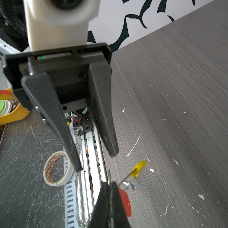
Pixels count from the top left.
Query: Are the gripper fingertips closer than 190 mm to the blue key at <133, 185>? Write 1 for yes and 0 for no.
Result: 0
